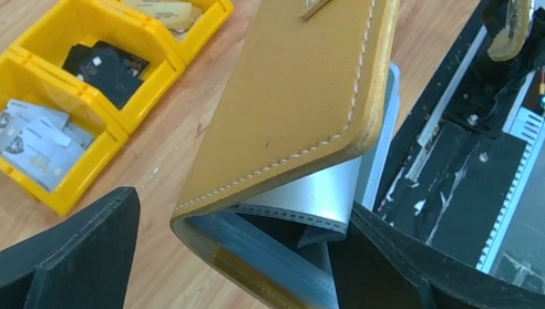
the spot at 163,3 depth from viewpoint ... 66.4 cm
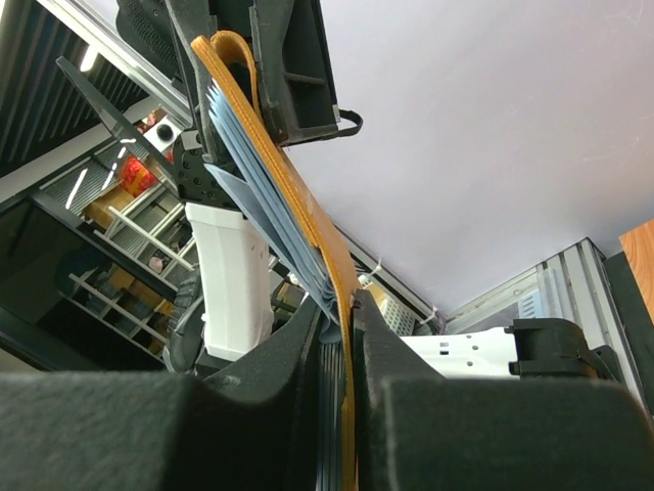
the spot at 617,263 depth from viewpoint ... 58.4 cm
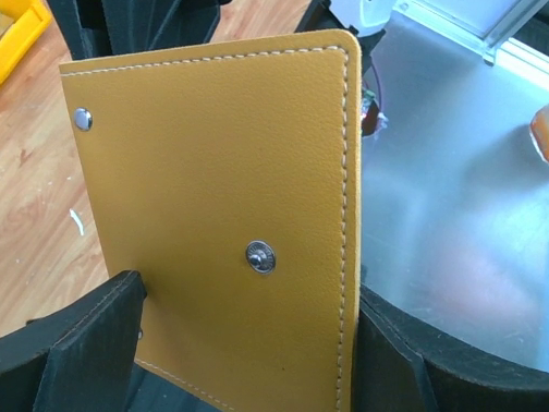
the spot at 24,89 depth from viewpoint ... 54.5 cm
